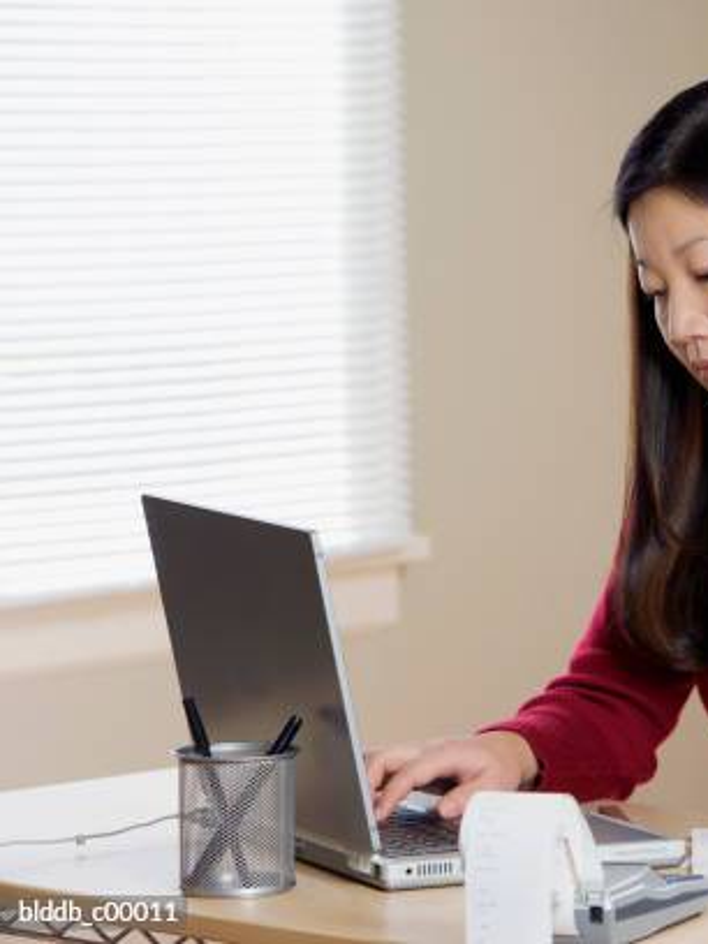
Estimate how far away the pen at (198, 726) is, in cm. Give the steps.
Edge pixels: (186, 695), (204, 756)
Real span across the view ≈ 5.4 cm
Apparent span = sqrt((204 - 186)^2 + (756 - 695)^2) = 64 px
Focal length ≈ 3460 px
Distance from the camera = focal length * real span / apparent span = 3460 * 5.4 / 64 = 291.9 cm
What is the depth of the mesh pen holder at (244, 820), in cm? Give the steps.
Edge pixels: (236, 742), (236, 898)
Real span across the view ≈ 13.1 cm
Apparent span = 898 - 742 = 156 px
Distance from the camera = focal length * real span / apparent span = 3460 * 13.1 / 156 = 290.6 cm
